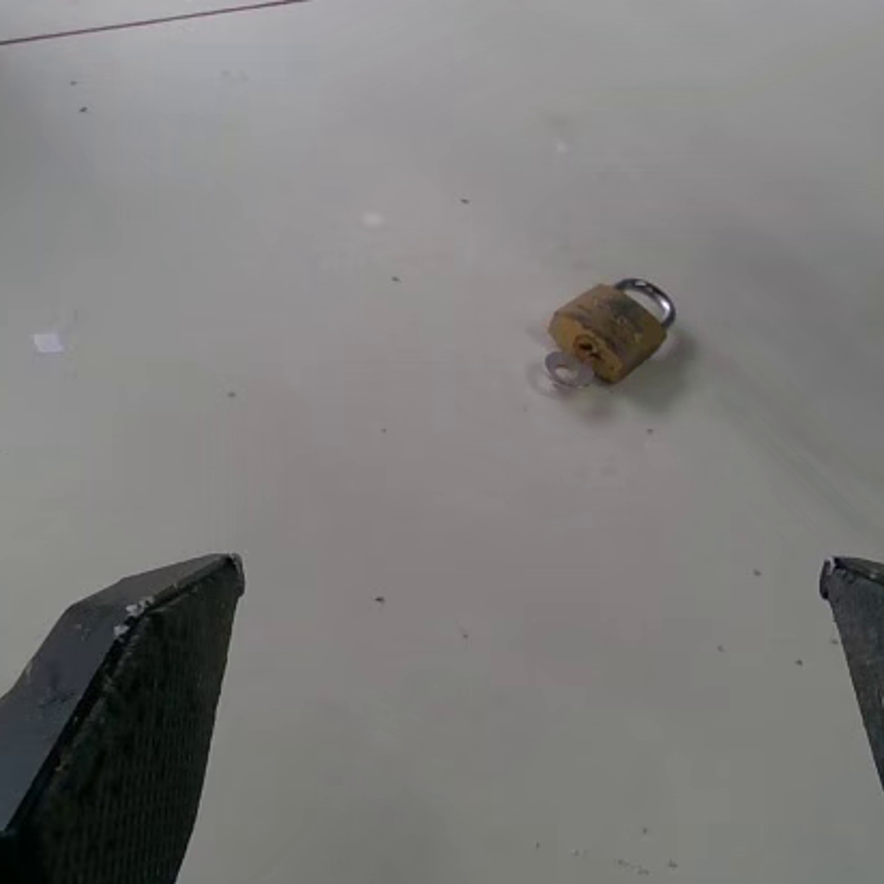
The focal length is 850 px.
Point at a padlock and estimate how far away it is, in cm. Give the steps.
Position in the image: (612, 329)
Edge pixels: (589, 291), (639, 366)
Apparent span = sqrt((639 - 589)^2 + (366 - 291)^2) = 90 px
Physical span ≈ 2.5 cm
Depth = focal length * physical span / apparent span = 850 * 2.5 / 90 = 23.6 cm
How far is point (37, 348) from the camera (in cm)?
17.2
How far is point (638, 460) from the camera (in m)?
0.206
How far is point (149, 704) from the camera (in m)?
0.073
